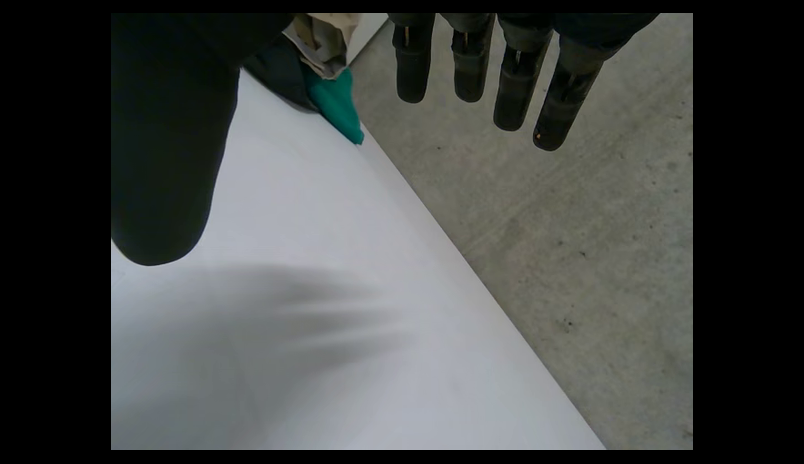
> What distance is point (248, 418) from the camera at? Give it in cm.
It's 16.2 centimeters away.
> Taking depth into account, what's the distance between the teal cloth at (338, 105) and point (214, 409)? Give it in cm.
Roughly 55.8 centimeters.
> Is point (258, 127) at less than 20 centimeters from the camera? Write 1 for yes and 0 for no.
0
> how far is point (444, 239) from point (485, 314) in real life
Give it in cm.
I get 17.6 centimeters.
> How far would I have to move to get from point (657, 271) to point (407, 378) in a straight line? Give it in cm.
roughly 47.3 centimeters
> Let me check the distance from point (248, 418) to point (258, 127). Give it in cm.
Roughly 31.1 centimeters.
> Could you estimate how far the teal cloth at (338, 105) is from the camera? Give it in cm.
62.7 centimeters.
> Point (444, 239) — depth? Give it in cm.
67.1 centimeters or so.
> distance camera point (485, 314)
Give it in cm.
I'd say 54.1 centimeters.
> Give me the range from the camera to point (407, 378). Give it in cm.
Estimated at 27.5 centimeters.
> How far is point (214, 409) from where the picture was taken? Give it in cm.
It's roughly 15.4 centimeters from the lens.
